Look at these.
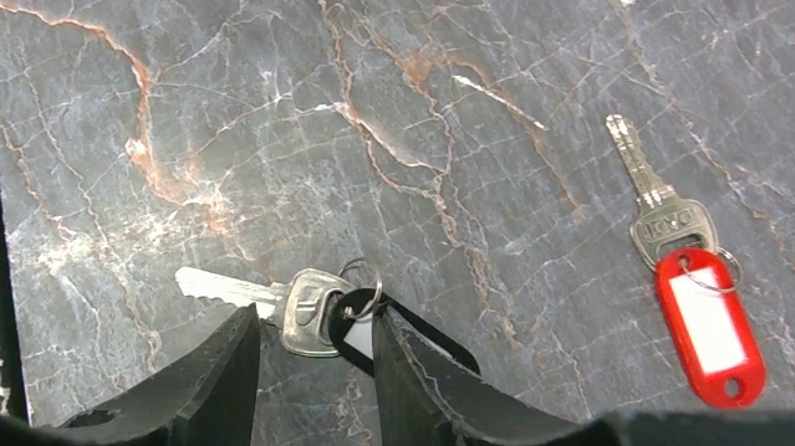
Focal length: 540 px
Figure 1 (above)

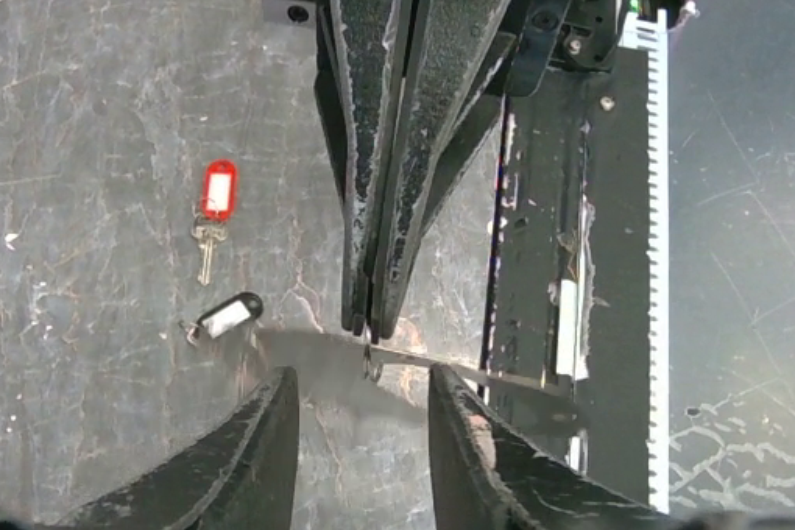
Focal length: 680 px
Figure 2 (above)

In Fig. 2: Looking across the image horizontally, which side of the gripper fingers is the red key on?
Left
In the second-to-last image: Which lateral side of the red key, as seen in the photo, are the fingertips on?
Left
